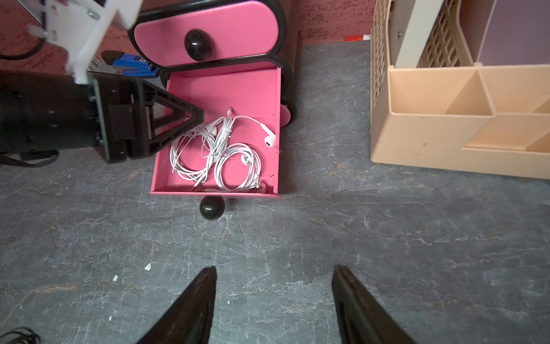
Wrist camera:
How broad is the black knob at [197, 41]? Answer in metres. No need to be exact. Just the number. 0.03
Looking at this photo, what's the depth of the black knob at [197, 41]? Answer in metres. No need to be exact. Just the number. 0.21
